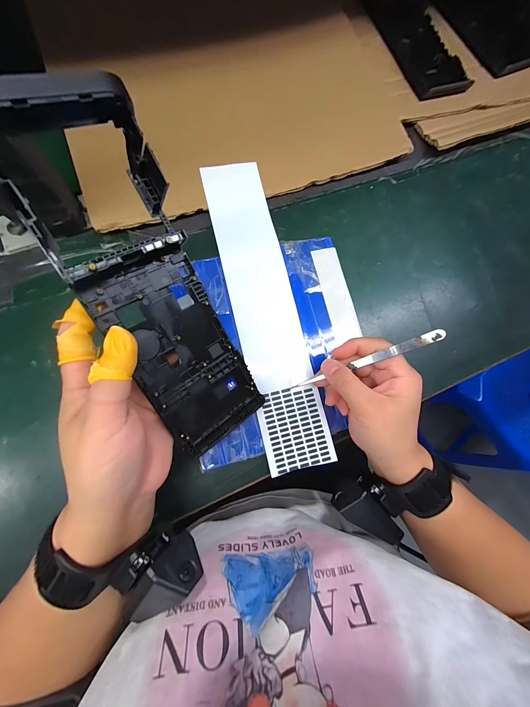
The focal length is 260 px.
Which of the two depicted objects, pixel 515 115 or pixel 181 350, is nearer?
pixel 181 350

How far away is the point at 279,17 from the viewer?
0.352 m

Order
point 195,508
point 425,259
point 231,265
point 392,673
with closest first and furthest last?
point 392,673 < point 195,508 < point 231,265 < point 425,259

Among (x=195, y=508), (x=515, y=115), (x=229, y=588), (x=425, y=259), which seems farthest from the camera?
(x=515, y=115)

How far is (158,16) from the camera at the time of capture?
1.043 feet

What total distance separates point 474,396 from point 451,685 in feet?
2.193

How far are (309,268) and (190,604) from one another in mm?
301

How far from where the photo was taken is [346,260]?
0.299 m

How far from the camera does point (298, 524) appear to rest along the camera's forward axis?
243mm

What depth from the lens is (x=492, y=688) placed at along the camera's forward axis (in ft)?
0.449

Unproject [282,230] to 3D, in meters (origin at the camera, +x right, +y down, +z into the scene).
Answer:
(0.019, -0.137, 0.290)

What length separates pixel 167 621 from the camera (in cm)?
16.8

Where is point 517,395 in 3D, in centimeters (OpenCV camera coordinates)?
(61.8, 10.4, 63.9)

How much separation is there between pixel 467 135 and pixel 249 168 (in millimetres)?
286

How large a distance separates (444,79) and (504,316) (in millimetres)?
317

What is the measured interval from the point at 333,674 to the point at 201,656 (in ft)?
0.249

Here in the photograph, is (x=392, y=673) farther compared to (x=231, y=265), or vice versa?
(x=231, y=265)

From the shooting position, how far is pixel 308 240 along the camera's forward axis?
29.4 cm

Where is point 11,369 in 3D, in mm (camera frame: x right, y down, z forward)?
(-242, 15, 249)

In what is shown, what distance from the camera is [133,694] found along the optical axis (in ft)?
0.462

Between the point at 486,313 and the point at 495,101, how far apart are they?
304 mm

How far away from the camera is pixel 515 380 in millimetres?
632
